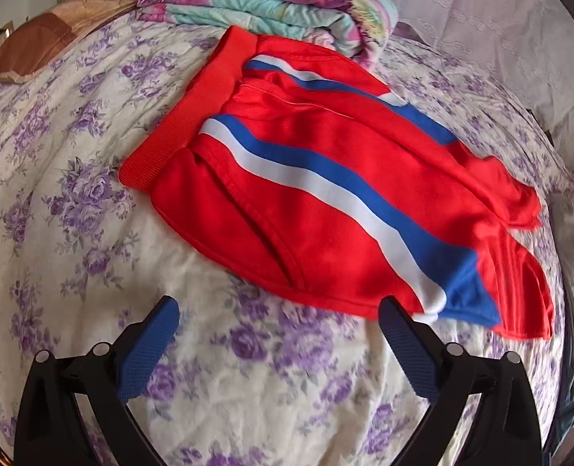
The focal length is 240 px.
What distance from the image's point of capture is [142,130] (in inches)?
6.17

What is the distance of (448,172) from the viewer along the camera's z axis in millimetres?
228

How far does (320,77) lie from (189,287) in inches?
9.34

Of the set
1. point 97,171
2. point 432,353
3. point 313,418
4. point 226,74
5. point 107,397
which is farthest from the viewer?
point 226,74

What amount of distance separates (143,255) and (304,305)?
9.5 centimetres

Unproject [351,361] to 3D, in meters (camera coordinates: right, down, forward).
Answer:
(0.039, 0.076, 0.127)

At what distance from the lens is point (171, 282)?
118mm

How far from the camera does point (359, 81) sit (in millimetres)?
240

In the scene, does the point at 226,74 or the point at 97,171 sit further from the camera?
the point at 226,74

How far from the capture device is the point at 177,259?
4.87 inches

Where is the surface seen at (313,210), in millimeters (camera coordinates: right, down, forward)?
(16, -14, 151)

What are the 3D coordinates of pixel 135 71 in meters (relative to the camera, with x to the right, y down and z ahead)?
(-0.161, -0.175, 0.181)

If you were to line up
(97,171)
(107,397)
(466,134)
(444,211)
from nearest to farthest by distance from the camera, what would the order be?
1. (107,397)
2. (97,171)
3. (444,211)
4. (466,134)

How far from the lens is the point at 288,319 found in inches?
4.84

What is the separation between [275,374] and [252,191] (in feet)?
0.345

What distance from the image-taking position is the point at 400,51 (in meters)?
0.411

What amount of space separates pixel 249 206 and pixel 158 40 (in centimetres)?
29.5

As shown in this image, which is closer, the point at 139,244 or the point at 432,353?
the point at 432,353

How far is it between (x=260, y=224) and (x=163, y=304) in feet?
0.222

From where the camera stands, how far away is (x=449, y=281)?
15.5 centimetres

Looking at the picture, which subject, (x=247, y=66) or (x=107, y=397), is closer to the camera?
(x=107, y=397)

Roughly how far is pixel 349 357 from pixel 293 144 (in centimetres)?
15.1

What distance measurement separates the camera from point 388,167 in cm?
20.0
